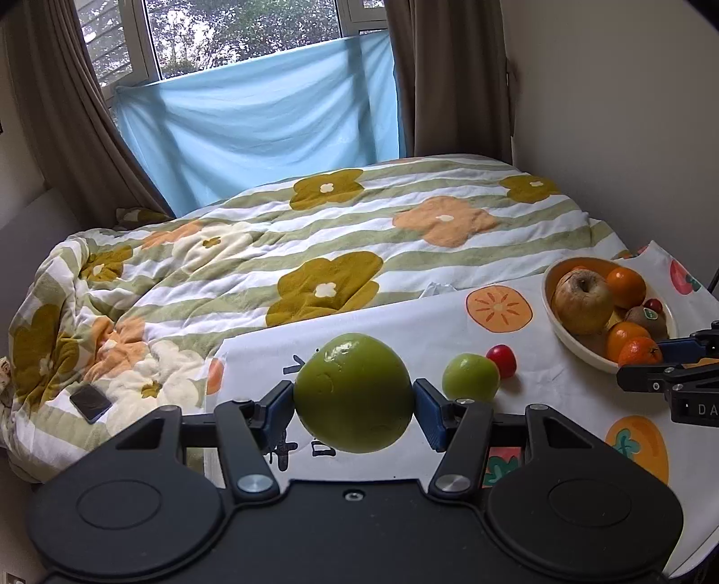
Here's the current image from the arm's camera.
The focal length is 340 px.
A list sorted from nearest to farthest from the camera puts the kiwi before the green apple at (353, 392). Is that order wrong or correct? Wrong
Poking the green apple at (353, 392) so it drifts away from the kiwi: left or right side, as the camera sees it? Right
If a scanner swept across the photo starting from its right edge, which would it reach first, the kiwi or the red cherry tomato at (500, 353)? The kiwi
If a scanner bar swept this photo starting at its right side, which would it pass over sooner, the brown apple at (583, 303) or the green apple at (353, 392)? The brown apple
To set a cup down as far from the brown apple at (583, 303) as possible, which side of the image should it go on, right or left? Left
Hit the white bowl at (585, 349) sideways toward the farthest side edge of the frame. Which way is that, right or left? Left
